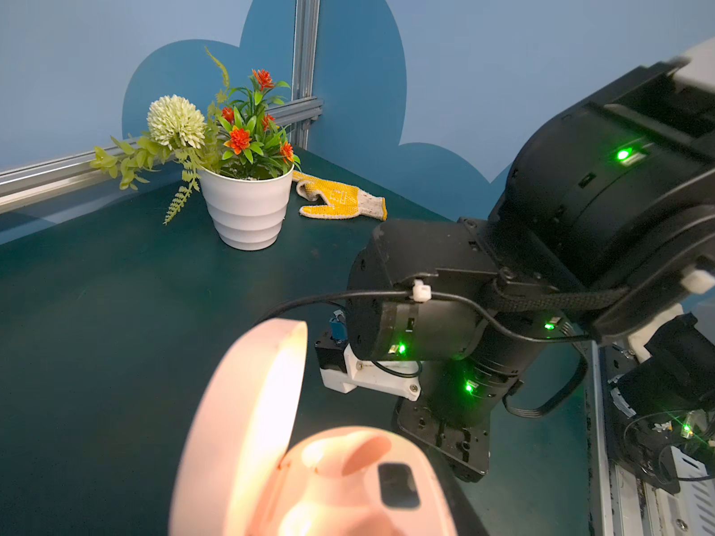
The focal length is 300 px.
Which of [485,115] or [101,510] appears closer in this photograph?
[101,510]

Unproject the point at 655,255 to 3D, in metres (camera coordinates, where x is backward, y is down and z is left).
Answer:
(-0.119, -0.004, -0.113)

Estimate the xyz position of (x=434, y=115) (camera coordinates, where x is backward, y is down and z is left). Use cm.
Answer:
(-64.6, -28.3, -15.4)

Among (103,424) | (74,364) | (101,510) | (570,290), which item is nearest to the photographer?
(570,290)

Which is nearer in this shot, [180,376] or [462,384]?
[462,384]

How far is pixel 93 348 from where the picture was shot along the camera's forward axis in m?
0.300

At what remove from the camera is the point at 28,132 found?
363mm

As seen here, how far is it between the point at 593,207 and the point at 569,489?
0.321 meters

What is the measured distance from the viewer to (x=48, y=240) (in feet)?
1.280

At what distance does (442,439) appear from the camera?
0.200 metres

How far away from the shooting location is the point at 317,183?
1.975ft

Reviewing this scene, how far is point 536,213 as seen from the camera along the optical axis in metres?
0.159

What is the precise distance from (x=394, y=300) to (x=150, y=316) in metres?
0.332

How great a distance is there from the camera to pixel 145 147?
356mm

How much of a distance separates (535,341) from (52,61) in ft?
1.815

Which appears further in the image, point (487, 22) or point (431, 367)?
point (487, 22)

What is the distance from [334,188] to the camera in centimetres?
62.1

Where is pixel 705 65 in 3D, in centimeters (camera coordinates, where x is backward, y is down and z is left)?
(-13.6, -7.6, -14.0)

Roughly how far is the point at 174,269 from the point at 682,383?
0.616 m

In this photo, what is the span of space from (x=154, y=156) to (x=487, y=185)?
0.591 m

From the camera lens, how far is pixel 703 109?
0.132 m

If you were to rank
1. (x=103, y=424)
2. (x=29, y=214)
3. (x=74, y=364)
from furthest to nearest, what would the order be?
1. (x=29, y=214)
2. (x=74, y=364)
3. (x=103, y=424)
